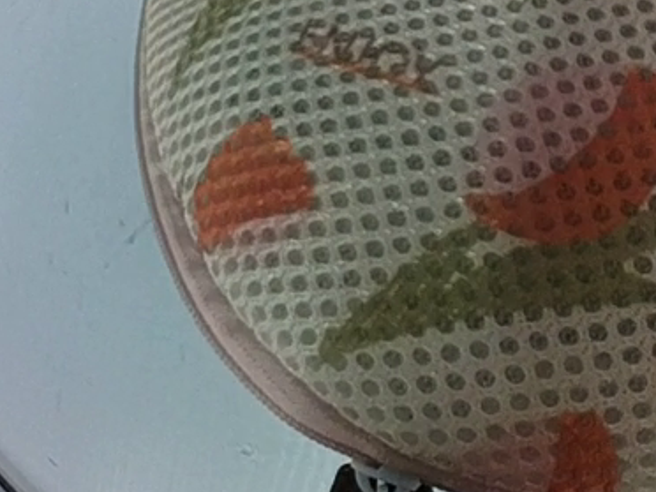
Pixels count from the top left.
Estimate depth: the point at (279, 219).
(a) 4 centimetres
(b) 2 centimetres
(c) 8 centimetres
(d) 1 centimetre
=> c
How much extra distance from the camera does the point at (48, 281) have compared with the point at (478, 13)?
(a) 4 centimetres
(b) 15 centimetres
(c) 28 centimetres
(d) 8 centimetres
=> b
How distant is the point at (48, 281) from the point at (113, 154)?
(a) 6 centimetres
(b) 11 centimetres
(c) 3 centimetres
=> a
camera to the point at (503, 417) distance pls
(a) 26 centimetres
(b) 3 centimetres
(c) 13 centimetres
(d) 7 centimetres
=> d
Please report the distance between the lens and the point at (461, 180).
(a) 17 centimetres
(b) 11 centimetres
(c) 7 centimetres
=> c
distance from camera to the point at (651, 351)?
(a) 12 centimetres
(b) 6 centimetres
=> b
